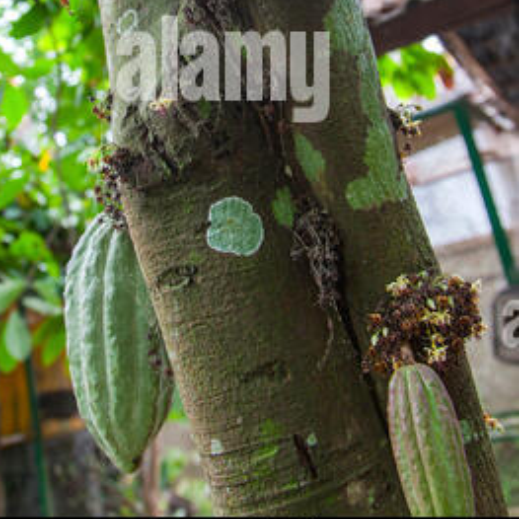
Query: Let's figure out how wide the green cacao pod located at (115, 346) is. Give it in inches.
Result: 2.9
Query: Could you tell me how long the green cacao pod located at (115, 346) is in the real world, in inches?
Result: 7.8
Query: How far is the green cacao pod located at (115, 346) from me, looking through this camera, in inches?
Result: 39.0
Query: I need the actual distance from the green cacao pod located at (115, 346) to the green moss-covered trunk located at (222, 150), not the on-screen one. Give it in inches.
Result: 8.4
